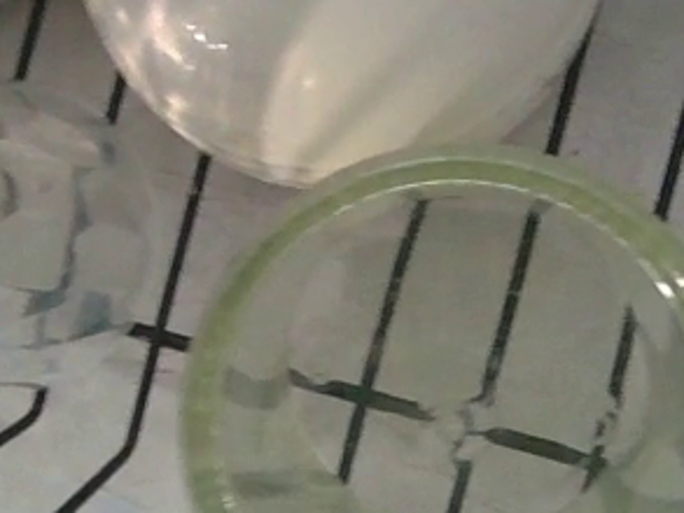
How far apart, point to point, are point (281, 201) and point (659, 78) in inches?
3.8 inches
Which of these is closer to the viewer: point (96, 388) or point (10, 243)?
Point (10, 243)
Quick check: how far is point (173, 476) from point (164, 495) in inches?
0.2 inches
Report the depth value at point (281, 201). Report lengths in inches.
9.2 inches
